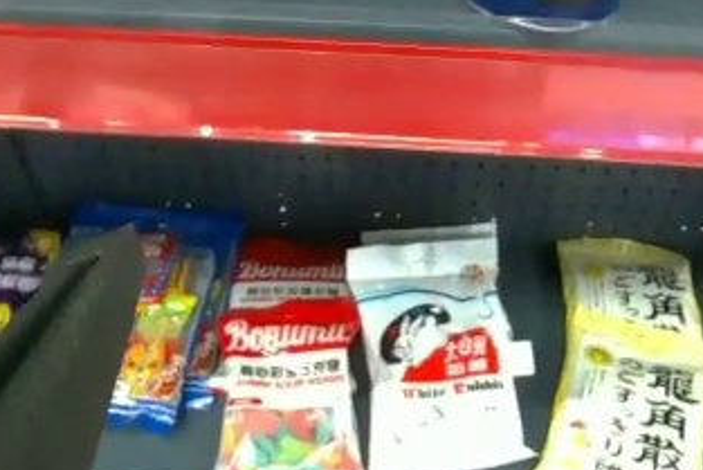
Which side of the white packet at pixel (445,356) is the inner side, facing the yellow packet at pixel (625,277), in the image, right or left?
(A) right
(B) left
-> A
With 12 o'clock as straight ahead, which is closer to the direction of the yellow packet at pixel (625,277) for a viewer at the camera looking where it looks: 9 o'clock or 3 o'clock?
(A) 3 o'clock
(B) 9 o'clock
-> A
